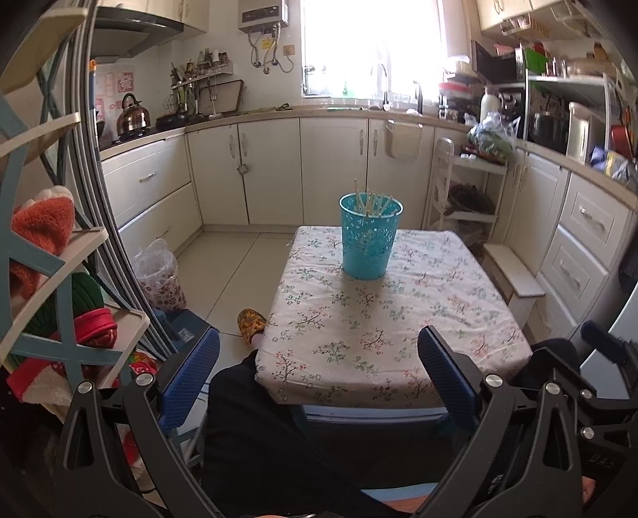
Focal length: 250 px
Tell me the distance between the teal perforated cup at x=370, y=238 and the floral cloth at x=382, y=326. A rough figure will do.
0.17 m
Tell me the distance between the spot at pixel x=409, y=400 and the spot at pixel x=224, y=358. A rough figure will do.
0.74 m
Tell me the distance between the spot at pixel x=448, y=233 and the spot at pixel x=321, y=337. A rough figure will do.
0.56 m
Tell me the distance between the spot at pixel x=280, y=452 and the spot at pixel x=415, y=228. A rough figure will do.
1.45 m
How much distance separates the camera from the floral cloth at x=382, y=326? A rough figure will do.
0.42 m
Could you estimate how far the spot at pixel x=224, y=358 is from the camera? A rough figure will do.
0.84 m
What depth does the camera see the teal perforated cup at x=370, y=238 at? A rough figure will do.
0.47 m
